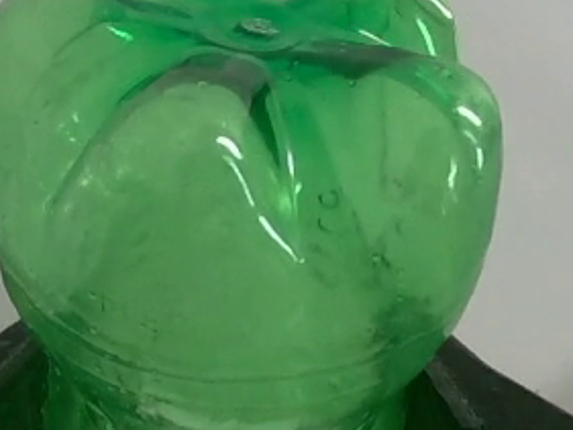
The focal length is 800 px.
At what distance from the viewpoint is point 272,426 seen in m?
0.102

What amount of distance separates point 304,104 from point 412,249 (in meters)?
0.024

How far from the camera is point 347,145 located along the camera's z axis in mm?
94

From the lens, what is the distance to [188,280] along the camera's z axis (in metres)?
0.091

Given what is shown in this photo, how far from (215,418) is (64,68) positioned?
0.154 feet

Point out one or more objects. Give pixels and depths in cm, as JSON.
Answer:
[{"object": "green bottle", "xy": [239, 284], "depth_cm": 9.1}]

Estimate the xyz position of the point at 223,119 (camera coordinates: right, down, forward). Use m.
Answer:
(-0.007, -0.010, 0.086)

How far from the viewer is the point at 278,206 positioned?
89mm

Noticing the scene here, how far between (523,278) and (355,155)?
52.1cm

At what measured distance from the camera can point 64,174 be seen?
0.302 ft

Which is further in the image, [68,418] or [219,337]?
[68,418]

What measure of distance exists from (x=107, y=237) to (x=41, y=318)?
0.060ft

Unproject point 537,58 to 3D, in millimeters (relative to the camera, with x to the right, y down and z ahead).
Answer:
(140, -87, 450)

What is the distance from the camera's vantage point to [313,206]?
0.300 ft

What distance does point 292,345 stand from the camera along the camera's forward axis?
0.096 m

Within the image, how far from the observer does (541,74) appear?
0.459 metres

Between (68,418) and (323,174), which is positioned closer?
(323,174)
